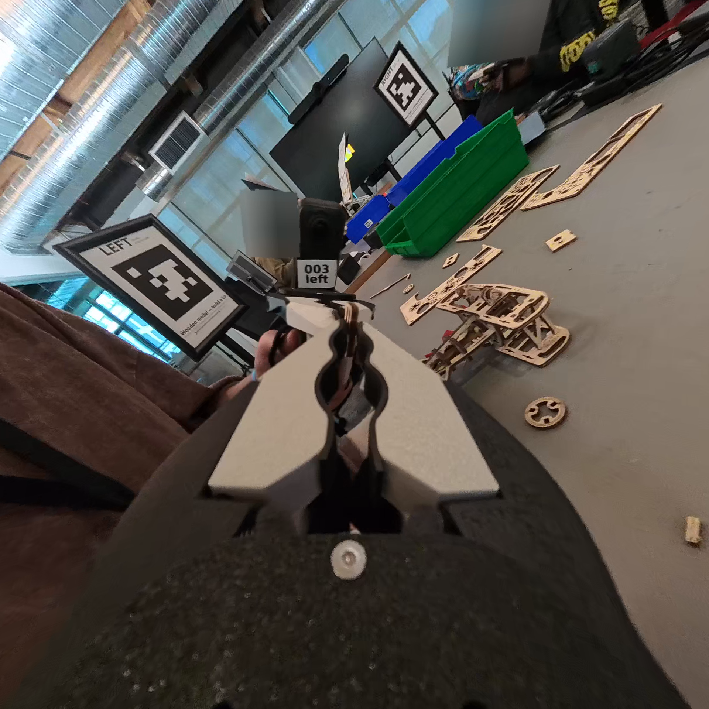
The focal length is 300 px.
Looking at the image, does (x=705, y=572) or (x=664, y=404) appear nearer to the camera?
(x=705, y=572)

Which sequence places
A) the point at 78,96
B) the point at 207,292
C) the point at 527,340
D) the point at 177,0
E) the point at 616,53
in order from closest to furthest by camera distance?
the point at 527,340 → the point at 616,53 → the point at 207,292 → the point at 177,0 → the point at 78,96

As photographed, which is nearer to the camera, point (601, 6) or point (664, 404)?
point (664, 404)

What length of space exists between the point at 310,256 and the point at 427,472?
0.258 m

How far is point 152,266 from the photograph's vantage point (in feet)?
2.181

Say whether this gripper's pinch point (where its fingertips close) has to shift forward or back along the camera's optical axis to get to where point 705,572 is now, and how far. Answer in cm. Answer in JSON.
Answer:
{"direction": "back", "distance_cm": 3.5}

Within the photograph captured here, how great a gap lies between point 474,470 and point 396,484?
1.8 cm

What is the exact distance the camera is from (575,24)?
3.197 ft

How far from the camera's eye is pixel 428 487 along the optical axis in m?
0.064

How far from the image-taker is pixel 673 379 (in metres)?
0.170

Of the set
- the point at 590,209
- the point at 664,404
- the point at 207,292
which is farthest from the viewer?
the point at 207,292

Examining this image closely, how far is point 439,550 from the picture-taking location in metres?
0.051

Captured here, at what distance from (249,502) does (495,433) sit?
0.061 meters

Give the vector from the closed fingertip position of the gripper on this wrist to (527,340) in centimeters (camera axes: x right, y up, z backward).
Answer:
(15.6, -0.3, -11.4)

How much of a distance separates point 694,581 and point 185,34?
4.074 m

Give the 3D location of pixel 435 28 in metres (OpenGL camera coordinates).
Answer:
(1.249, 5.018, -4.585)

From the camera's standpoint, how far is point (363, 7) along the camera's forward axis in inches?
172.00

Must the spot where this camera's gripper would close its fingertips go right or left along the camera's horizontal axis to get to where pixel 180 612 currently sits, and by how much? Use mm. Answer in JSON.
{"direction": "left", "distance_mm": 25}

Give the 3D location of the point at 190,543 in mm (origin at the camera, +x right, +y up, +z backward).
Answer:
(-30, -35, -55)

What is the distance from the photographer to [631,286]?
0.232 meters

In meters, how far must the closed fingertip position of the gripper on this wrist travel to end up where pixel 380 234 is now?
0.704

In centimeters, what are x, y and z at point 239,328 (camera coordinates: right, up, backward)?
(-54.5, 12.5, -140.6)

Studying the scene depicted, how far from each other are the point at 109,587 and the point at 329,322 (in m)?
0.135

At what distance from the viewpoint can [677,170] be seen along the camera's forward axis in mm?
285

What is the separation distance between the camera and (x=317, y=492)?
0.072 metres

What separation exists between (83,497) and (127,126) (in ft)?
12.953
